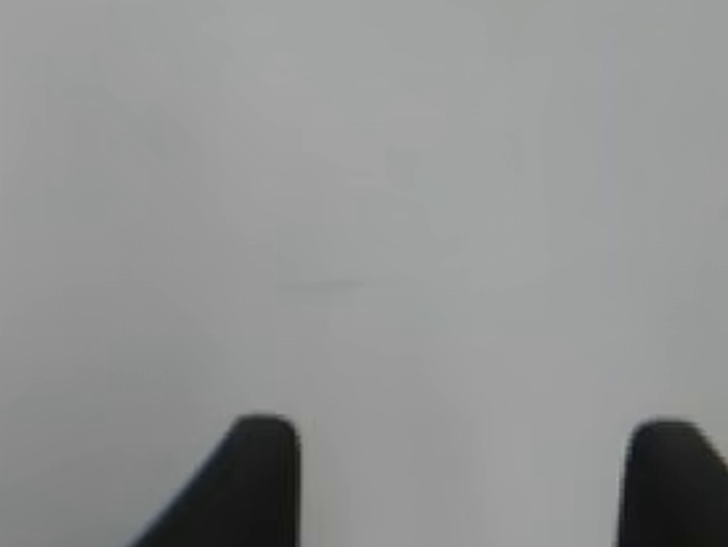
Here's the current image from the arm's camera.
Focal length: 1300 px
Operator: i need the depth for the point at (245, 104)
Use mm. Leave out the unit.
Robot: 452
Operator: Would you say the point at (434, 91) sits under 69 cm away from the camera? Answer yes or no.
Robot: yes
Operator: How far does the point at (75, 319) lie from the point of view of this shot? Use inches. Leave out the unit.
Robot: 16.0
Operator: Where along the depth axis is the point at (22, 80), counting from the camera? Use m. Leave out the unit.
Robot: 0.461
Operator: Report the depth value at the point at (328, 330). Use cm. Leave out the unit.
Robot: 40.2
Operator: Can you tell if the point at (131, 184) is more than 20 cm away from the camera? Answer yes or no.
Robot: yes
